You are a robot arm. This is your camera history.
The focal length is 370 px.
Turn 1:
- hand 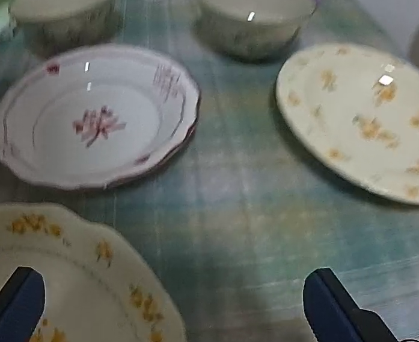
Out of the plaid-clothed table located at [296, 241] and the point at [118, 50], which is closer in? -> The plaid-clothed table located at [296, 241].
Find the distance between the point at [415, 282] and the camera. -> 23.4 centimetres.
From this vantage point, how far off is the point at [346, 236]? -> 25.8 centimetres.
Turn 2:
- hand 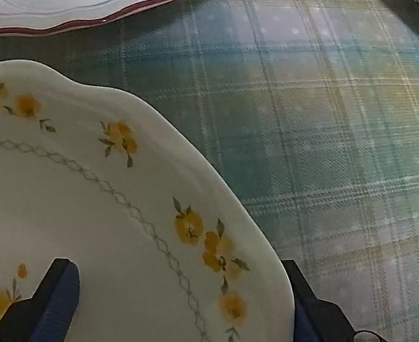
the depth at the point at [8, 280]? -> 11.3 centimetres.
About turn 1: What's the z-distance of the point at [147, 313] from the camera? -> 18.9 centimetres.
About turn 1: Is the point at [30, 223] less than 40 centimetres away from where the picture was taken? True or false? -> True.
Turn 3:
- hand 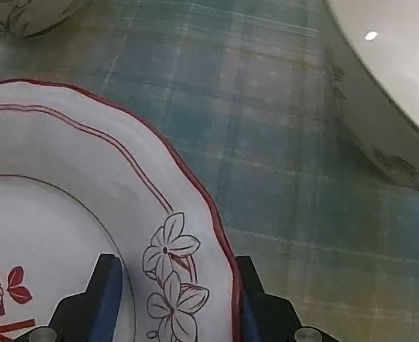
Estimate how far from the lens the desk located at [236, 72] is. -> 17.7 centimetres.
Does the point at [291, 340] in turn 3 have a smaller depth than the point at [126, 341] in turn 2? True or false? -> True.
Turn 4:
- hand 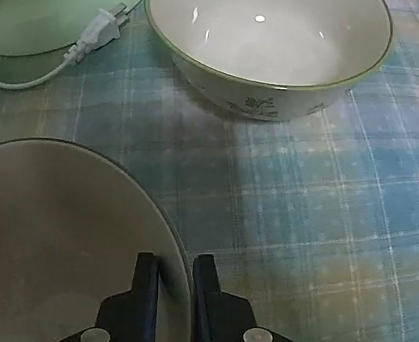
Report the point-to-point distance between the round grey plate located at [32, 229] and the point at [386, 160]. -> 19.4 centimetres.
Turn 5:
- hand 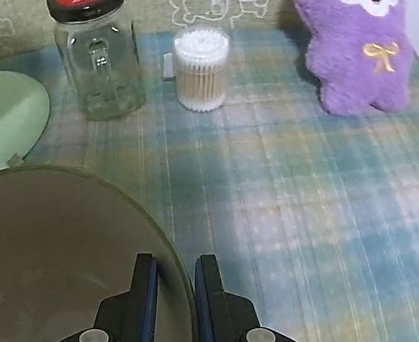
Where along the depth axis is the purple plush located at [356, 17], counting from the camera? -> 33.3 centimetres.
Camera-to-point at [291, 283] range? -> 28.6 centimetres.
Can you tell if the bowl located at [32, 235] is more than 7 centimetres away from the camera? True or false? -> True.
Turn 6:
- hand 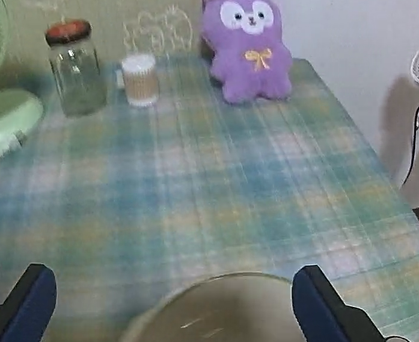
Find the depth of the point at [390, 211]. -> 43.1 centimetres.
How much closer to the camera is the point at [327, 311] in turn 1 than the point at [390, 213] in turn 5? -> 22.5 centimetres.
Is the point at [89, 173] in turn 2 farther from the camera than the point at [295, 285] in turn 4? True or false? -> False.
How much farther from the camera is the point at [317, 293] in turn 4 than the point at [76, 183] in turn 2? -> 5.4 centimetres.
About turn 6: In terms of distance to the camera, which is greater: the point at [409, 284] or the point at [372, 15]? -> The point at [372, 15].
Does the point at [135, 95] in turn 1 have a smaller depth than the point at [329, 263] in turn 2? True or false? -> False.
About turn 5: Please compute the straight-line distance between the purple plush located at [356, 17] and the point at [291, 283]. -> 26.2 centimetres.
